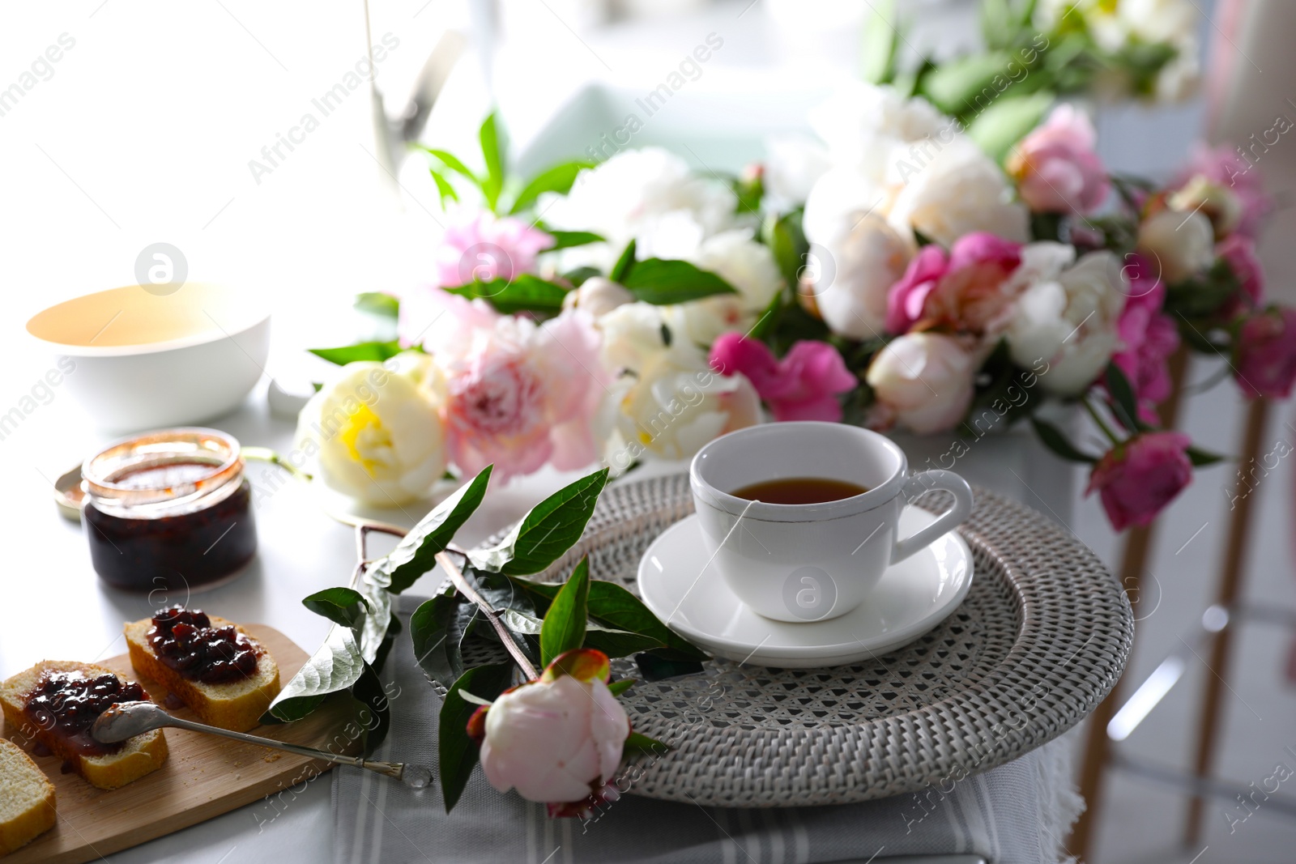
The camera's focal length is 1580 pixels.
> For this image, determine the depth of the white bowl.
The depth is 90.5 cm.
> Is the glass jam jar at pixel (x=168, y=509) more remote from the camera than the white teacup?
yes
> Is point (x=289, y=252) in front of the metal spoon, as seen from the camera?
no
> Estimate the camera's range to the white ceramic dish at pixel (x=803, y=641).
Its depth is about 68.0 cm.
> Distance between the glass jam jar at pixel (x=168, y=509) and the metal spoon at pixel (x=157, y=718) please
Best guess: 16.0 cm.
